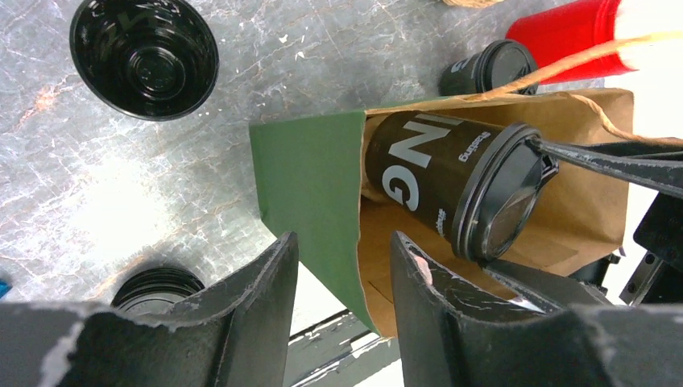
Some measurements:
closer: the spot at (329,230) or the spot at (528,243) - the spot at (329,230)
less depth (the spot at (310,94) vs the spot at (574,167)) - the spot at (574,167)
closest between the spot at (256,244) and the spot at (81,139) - the spot at (81,139)
